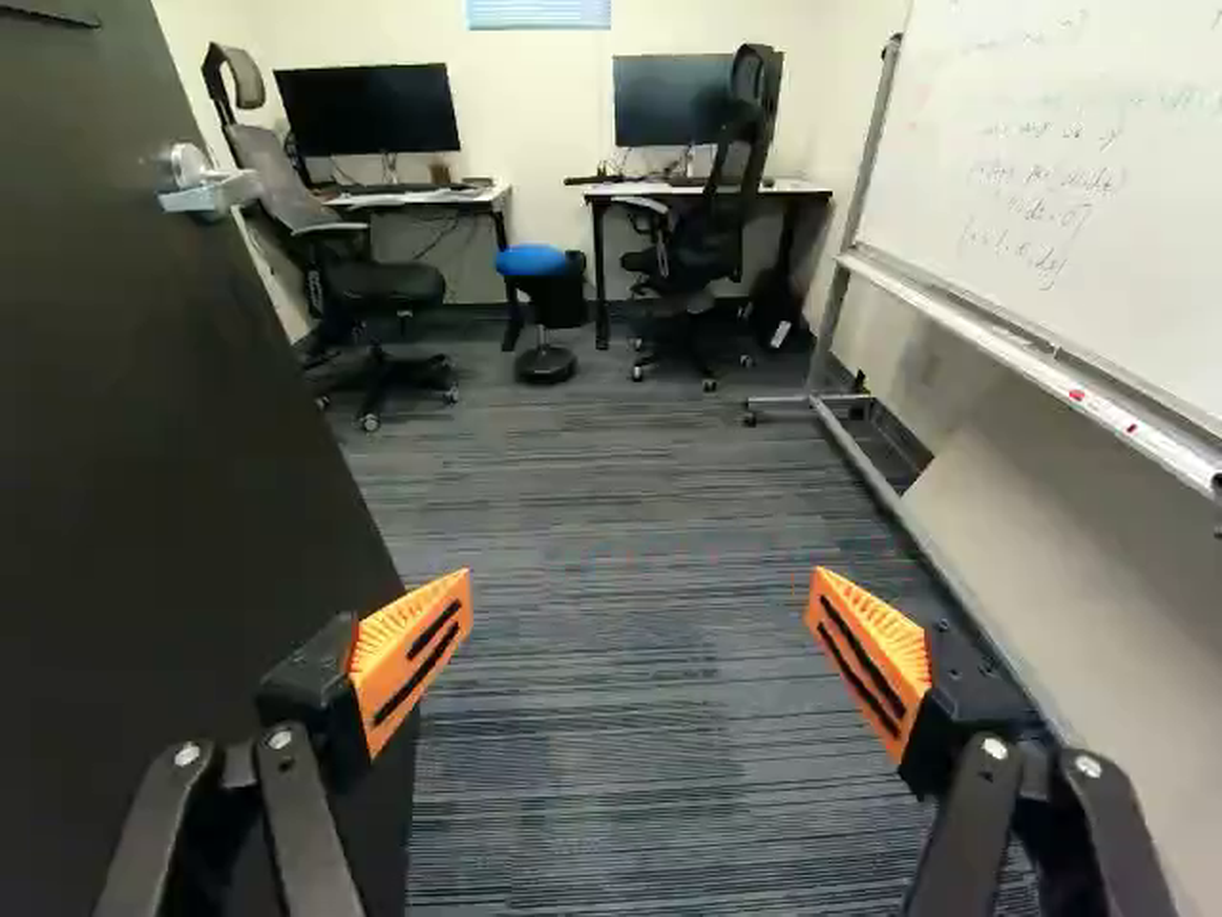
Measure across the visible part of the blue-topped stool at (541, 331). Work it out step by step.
True size ~ 61.5 cm
Endpoints: (541, 245), (541, 383)
Size in the image = 383 - 245 = 138 px
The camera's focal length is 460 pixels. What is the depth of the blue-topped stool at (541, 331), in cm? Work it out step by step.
Depth = focal length * true size / size in the image = 460 * 61.5 / 138 = 205.0 cm
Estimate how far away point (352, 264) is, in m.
1.95
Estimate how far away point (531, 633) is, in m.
1.18
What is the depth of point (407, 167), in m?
2.52
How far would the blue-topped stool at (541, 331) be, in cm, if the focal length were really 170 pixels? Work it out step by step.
Depth = focal length * true size / size in the image = 170 * 61.5 / 138 = 75.8 cm
